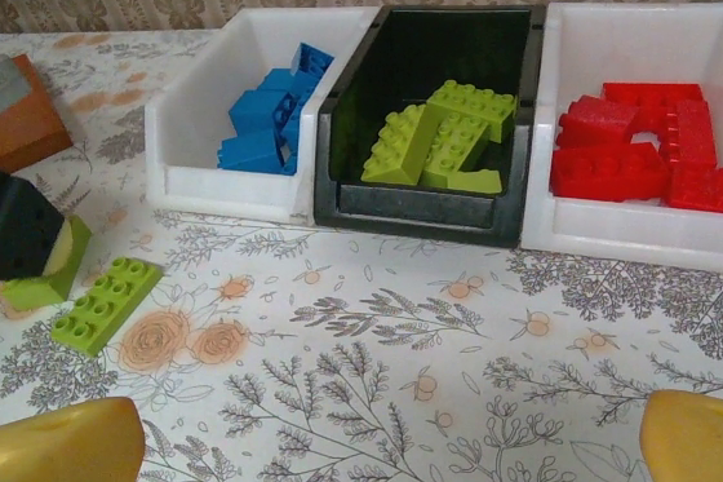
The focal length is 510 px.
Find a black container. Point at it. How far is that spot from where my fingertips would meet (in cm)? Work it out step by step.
Where the fingertips would meet: at (392, 420), depth ~ 9.3 cm
Black container: at (415, 48), depth ~ 38.8 cm
Ahead = object depth - fingertip depth = 38.8 - 9.3 = 29.5 cm
Right of the fingertips ~ 2.1 cm
Down from the fingertips ~ -17.4 cm
Distance = sqrt(ahead**2 + right**2 + down**2) = sqrt(29.5**2 + 2.1**2 + (-17.4)**2) = 34.3 cm
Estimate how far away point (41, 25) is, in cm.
66.3
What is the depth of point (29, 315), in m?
0.32
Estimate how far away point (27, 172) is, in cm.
43.0
